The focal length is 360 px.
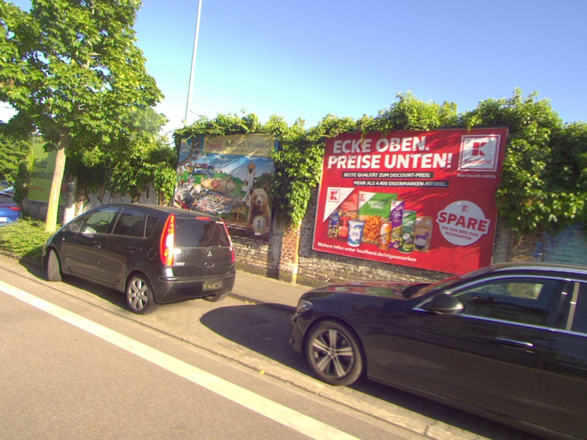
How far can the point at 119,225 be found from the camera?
19.0 ft

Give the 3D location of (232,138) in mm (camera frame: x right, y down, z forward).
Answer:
(-1585, -2047, 9546)

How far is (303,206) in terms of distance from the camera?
817 centimetres

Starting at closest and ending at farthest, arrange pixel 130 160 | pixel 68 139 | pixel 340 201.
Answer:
pixel 340 201 < pixel 68 139 < pixel 130 160

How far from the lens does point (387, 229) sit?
7.20 m

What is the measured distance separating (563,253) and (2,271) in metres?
10.2

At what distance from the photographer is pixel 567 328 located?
266cm

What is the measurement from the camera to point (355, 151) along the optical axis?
7.66m

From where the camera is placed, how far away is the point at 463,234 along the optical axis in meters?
6.45

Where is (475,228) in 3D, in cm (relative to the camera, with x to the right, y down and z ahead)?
(324, 14, 633)

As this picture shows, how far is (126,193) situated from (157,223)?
24.2 feet

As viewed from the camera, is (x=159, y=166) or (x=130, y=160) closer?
(x=159, y=166)

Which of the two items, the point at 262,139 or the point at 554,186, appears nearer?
the point at 554,186

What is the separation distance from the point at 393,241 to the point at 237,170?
4.42 meters

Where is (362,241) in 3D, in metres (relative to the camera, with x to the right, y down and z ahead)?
(1.44, 0.42, 7.47)

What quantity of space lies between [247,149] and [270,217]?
184cm

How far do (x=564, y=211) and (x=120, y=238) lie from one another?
6.85 metres

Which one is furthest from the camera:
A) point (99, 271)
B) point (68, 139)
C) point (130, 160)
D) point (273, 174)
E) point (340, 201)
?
point (130, 160)

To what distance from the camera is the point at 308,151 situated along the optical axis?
8.02 m

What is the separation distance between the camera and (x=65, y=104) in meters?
8.08

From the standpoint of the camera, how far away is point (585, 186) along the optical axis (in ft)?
18.0

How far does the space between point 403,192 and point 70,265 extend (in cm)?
613

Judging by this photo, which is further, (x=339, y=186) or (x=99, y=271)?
(x=339, y=186)
